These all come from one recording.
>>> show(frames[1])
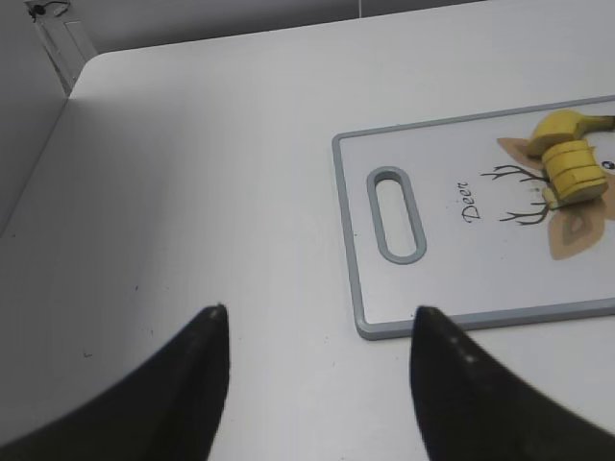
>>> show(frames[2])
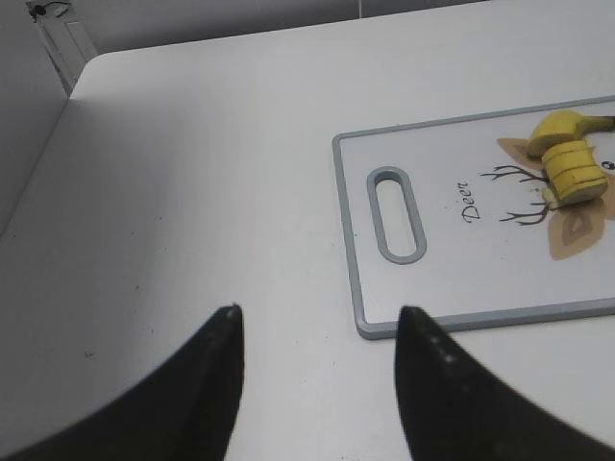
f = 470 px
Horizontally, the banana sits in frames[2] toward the right.
